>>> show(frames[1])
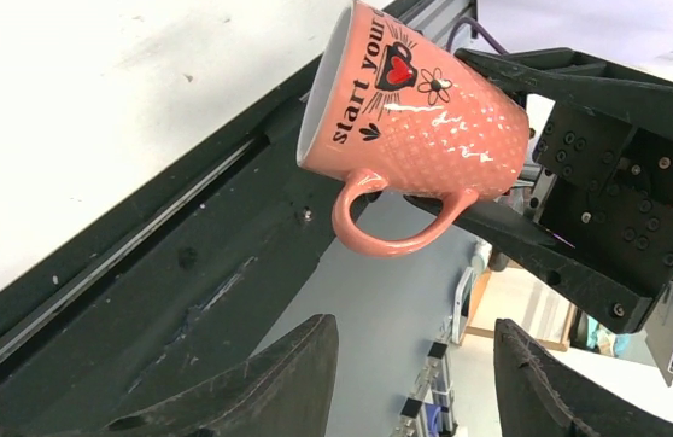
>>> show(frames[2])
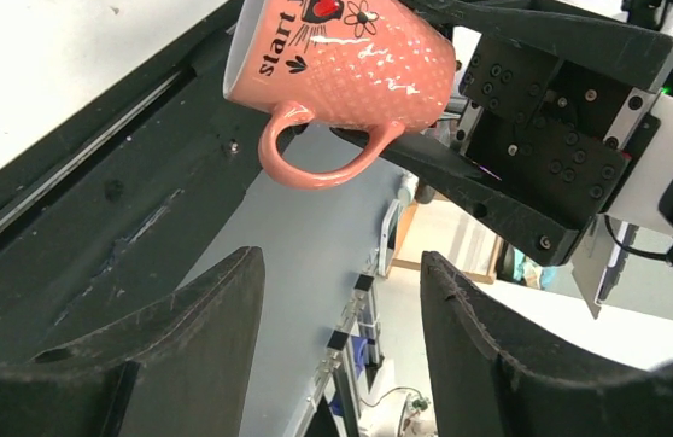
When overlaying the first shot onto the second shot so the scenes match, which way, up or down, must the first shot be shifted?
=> up
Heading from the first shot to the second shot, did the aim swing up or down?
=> down
